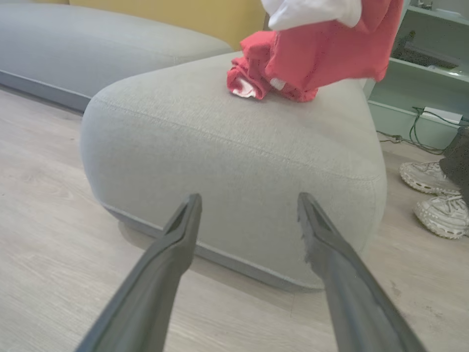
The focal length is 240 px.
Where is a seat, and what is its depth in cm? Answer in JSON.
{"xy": [237, 148], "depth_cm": 38.4}
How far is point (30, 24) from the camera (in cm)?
92.6
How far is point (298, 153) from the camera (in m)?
0.370
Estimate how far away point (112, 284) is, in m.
0.508
